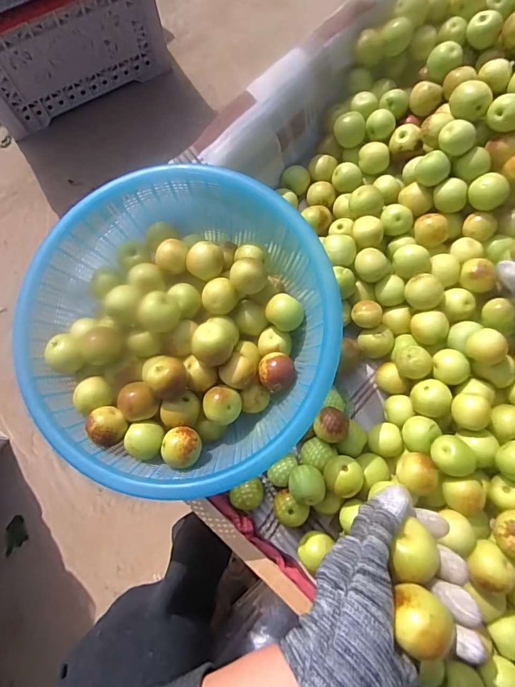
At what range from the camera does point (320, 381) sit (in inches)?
13.13

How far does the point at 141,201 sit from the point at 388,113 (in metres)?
0.283

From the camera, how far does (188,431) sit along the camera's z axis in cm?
35.5

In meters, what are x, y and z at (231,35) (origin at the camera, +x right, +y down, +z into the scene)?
(-0.067, -0.764, 1.002)

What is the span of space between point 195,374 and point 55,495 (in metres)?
0.515

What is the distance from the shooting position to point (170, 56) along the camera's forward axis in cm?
93.2

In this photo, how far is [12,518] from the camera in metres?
0.711

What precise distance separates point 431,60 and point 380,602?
0.497m

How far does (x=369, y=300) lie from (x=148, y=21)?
2.684ft

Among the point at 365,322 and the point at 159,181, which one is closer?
the point at 159,181

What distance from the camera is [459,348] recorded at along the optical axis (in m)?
0.392

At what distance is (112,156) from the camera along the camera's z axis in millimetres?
921

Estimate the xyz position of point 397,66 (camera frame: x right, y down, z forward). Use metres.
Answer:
(0.157, -0.314, 0.467)

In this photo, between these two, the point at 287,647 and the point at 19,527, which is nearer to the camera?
the point at 287,647

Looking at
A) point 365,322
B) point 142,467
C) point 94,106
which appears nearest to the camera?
point 142,467

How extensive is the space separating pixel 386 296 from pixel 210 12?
1.001 m

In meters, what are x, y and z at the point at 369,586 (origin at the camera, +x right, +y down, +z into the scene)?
(0.060, 0.131, 0.240)

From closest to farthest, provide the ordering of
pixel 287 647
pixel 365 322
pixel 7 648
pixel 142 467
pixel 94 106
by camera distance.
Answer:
pixel 287 647 → pixel 142 467 → pixel 365 322 → pixel 7 648 → pixel 94 106

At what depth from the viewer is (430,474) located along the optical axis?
369 mm

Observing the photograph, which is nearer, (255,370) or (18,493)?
(255,370)

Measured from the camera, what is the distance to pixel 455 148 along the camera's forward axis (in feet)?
1.342

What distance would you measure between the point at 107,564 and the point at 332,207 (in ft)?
2.151

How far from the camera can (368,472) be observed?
1.277ft
